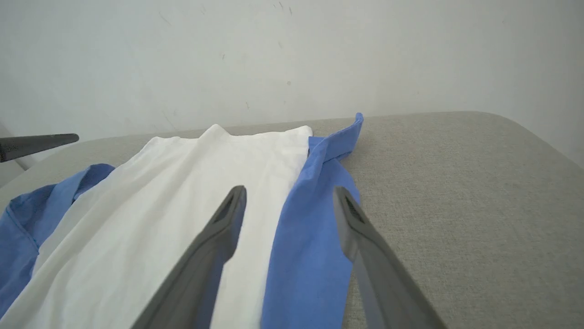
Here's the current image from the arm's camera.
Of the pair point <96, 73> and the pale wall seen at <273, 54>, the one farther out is point <96, 73>.
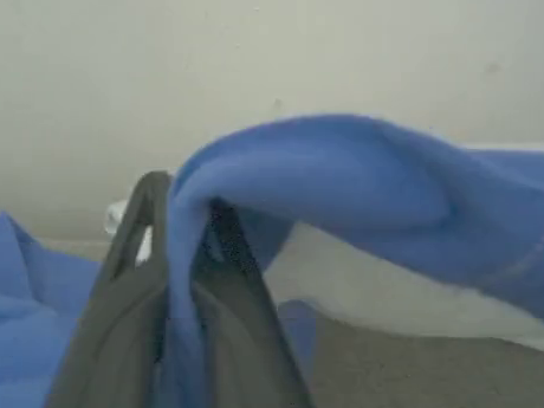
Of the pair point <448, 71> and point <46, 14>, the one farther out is point <448, 71>.
